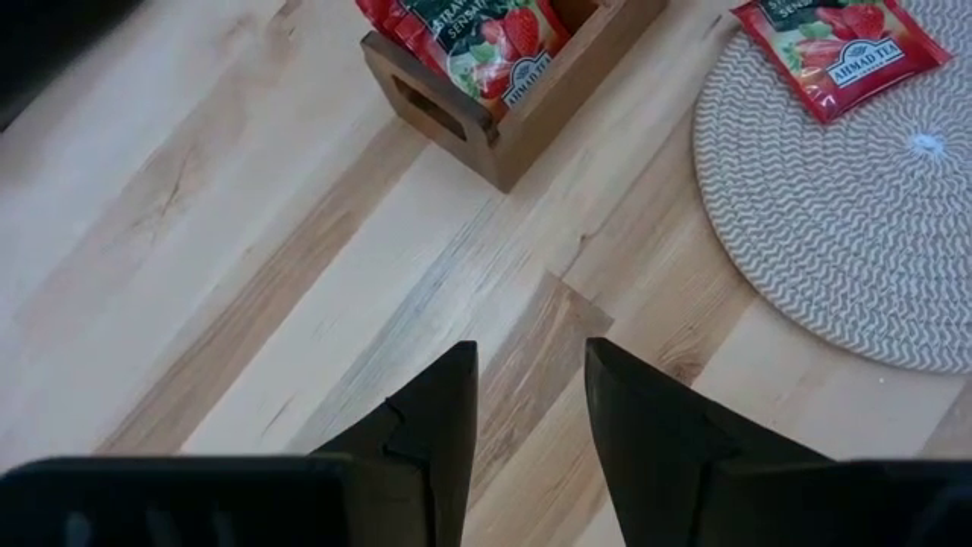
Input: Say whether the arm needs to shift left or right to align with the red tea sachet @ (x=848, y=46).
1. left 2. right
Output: 2
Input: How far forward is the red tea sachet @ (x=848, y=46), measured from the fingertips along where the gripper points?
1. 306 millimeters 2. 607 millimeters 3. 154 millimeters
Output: 3
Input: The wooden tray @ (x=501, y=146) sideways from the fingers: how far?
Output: Left: 5 millimeters
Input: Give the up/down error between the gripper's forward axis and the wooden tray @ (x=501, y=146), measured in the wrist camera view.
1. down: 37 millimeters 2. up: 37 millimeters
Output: 2
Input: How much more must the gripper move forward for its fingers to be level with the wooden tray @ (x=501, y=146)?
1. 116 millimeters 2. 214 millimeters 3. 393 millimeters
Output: 1
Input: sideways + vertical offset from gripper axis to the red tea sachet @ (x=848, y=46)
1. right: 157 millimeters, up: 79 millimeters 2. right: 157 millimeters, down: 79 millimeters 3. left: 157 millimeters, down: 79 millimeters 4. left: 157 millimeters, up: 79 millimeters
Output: 1
